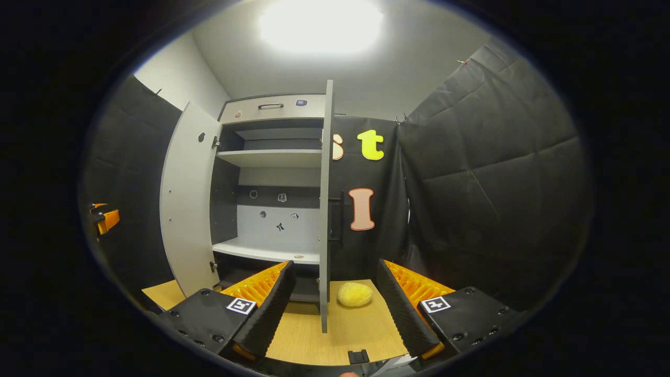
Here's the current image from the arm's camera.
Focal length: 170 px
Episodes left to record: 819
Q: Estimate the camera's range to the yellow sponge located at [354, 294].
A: Approximately 57.1 cm
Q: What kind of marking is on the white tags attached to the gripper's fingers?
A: Black-and-white square pattern
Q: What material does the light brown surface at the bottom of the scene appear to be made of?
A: Wood
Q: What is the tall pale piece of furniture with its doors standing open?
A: It is a cabinet with shelves inside.
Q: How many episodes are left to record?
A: There are 819 episodes left to record.
